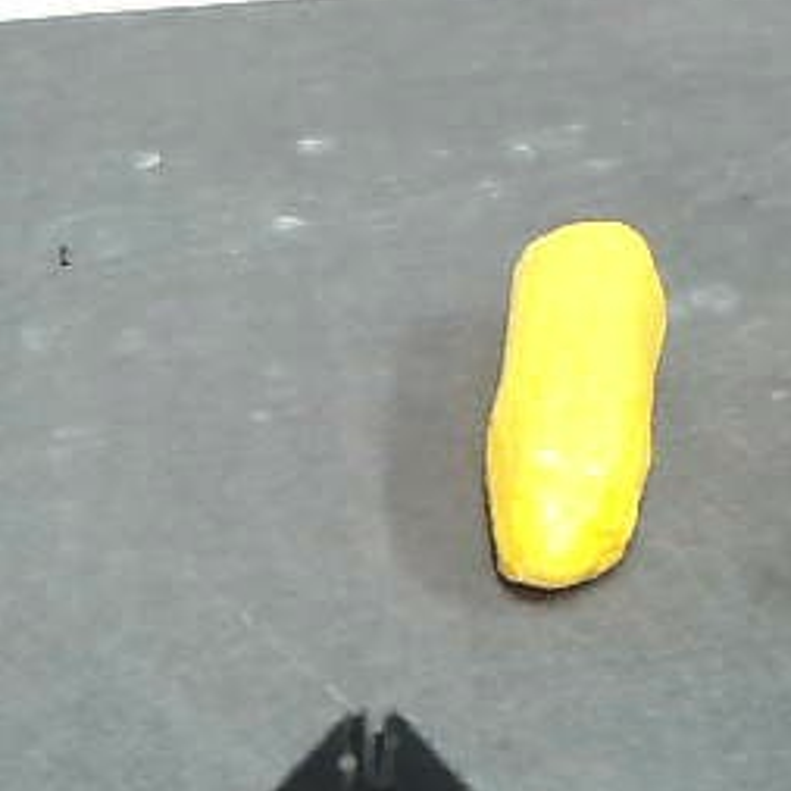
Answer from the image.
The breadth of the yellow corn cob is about 35 mm.
